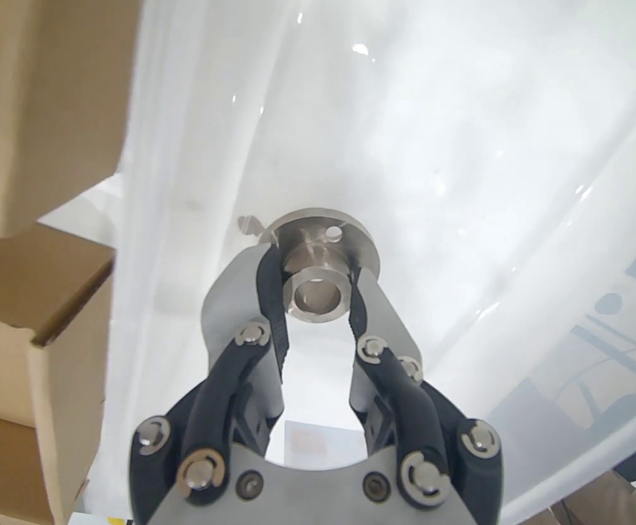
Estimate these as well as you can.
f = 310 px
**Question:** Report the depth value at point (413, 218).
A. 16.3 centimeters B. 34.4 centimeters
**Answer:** A.

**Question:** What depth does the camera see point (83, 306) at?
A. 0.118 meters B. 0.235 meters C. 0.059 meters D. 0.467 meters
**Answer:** A.

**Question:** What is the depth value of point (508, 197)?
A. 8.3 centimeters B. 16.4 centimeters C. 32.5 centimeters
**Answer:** B.

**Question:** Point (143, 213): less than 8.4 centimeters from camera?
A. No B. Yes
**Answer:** A.

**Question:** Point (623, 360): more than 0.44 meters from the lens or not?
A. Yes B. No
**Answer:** B.

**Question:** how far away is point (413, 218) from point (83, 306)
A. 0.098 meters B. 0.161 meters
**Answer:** B.

